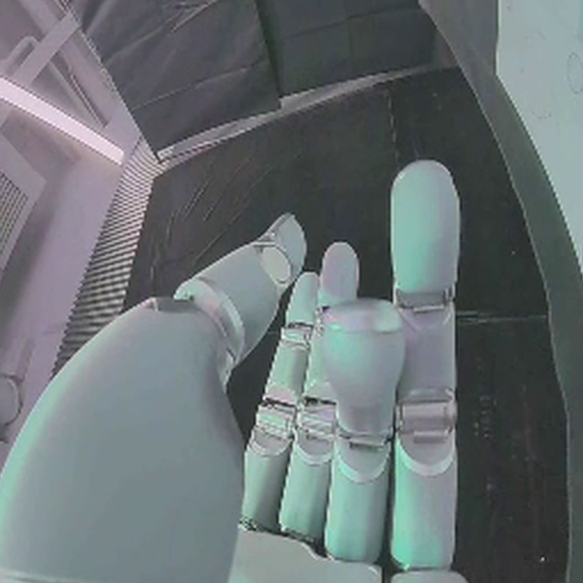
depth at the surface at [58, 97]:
1.8 metres
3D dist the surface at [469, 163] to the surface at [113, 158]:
1.9 metres
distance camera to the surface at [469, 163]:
0.9 metres
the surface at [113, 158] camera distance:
1.7 metres
